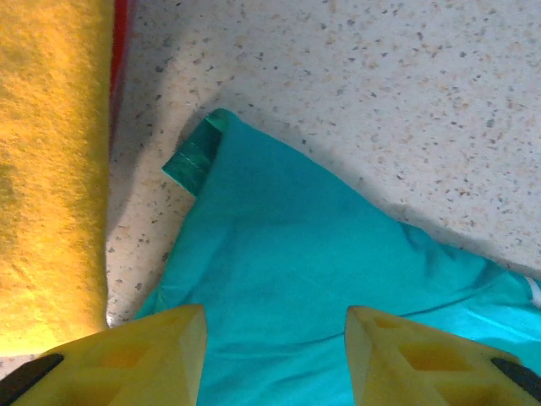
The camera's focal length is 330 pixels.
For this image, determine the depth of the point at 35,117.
~2.9 inches
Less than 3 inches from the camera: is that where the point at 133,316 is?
no
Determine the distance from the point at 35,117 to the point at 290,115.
~4.0 inches
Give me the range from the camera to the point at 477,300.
~6.5 inches
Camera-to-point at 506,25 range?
~6.5 inches
